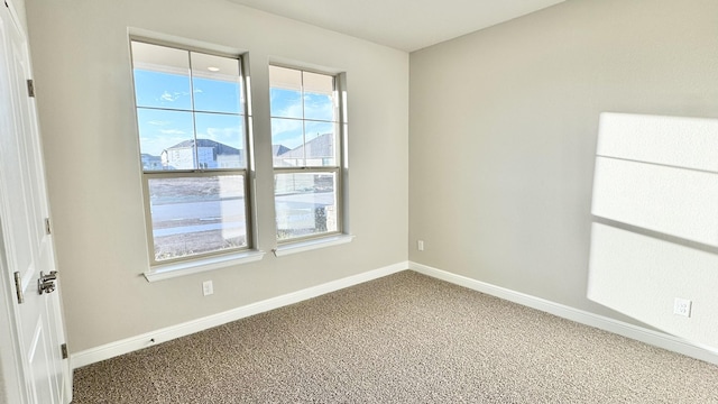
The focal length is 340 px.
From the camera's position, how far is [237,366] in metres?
2.29

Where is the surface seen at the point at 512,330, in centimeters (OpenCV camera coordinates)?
(124, 104, 275)

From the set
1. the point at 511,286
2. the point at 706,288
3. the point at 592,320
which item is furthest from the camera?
the point at 511,286

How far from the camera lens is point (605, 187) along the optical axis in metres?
2.65

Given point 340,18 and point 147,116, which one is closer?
point 147,116

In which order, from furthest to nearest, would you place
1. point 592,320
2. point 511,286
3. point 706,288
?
point 511,286 → point 592,320 → point 706,288

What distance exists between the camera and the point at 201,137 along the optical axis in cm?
278

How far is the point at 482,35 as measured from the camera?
10.8 ft

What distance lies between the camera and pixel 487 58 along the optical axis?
3289 millimetres

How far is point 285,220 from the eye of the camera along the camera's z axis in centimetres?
334

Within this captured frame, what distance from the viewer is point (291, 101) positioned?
3312 mm

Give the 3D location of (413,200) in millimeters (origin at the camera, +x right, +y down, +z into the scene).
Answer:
(665, -21, 4156)

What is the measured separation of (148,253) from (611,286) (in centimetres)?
356

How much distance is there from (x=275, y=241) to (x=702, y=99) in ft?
10.9

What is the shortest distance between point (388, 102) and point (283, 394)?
3.06m

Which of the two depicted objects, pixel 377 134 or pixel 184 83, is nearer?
pixel 184 83

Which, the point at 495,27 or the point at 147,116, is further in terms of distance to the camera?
the point at 495,27

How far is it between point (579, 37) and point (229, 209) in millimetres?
3198

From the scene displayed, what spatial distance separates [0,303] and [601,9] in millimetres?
3656

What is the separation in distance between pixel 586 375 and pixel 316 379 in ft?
5.60

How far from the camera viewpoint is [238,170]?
2979 millimetres

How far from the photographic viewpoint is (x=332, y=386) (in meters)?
2.08

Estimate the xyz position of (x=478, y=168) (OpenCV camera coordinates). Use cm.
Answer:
(122, -34, 347)
